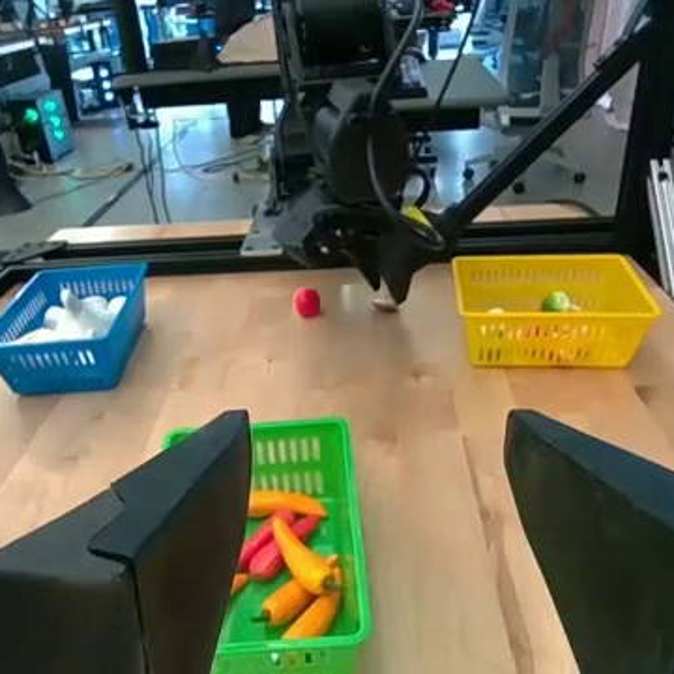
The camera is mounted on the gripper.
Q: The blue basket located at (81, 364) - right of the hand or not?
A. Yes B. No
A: B.
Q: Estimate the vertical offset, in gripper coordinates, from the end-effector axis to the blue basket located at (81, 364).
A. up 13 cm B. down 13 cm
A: B.
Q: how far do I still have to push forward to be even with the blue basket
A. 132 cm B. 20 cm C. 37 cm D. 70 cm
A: C.
